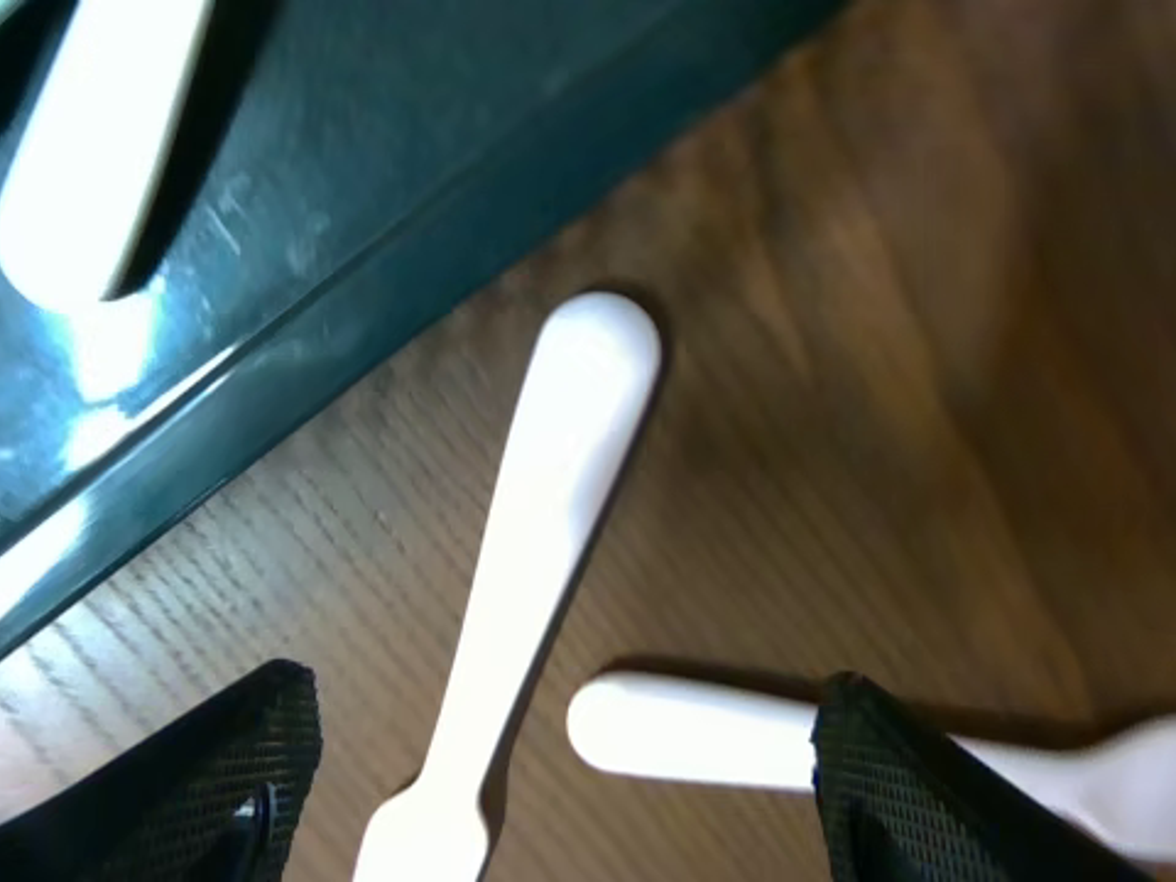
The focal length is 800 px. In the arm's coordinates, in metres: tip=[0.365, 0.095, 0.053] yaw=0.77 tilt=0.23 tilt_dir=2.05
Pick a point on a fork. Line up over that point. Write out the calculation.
Fork: pixel (532, 525)
Where the gripper would land: (540, 544)
Error right in the picture ~ -0.001 m
Error up in the picture ~ 0.004 m
Picture right, in the arm's axes = (cos(yaw), sin(yaw)) = (cos(0.77), sin(0.77)) = (0.718, 0.696)
Picture up, in the arm's axes = (-sin(yaw), cos(yaw)) = (-0.696, 0.718)
Move = error right * picture right + error up * picture up = -0.001 * (0.718, 0.696) + 0.004 * (-0.696, 0.718) = (-0.004, 0.002) m
Goal = tip + move = (0.365, 0.095) + (-0.004, 0.002) = (0.361, 0.097) m
Length of the move = sqrt((-0.004)**2 + 0.002**2) = 0.004 m
Lined up already (within 0.02 m)? 0.004 < 0.02, so yes
